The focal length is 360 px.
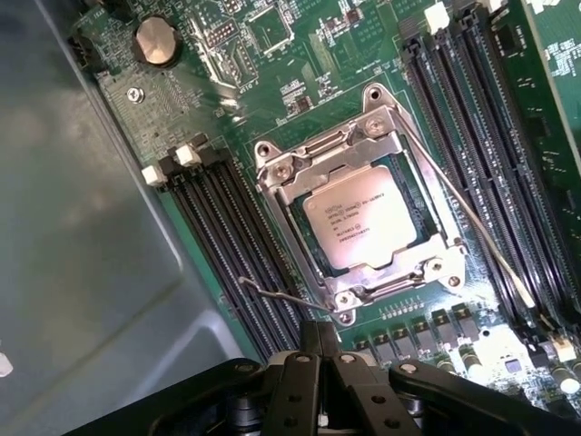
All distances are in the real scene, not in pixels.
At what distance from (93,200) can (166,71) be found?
7.1 cm

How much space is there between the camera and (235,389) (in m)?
0.093

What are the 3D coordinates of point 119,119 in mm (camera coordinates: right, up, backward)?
(-88, 53, -182)

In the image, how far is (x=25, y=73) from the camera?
0.144 metres

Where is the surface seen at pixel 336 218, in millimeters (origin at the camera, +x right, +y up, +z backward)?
(21, 2, -166)

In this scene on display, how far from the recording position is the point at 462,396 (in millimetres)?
85

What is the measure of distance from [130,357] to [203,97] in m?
0.119

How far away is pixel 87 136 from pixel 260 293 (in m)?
0.113

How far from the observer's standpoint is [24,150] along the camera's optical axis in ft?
0.427

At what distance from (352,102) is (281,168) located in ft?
0.142

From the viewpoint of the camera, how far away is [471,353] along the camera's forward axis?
7.02 inches

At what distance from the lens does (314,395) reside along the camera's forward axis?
0.086 meters

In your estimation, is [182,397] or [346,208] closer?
[182,397]

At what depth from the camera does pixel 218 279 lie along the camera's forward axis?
7.56 inches

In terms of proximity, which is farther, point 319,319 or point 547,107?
point 319,319

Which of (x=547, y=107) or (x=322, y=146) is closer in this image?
(x=547, y=107)

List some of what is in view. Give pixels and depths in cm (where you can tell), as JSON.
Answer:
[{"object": "cpu", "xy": [363, 227], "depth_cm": 16.5}, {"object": "latch wire", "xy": [472, 220]}]

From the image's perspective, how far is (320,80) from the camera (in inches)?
6.27
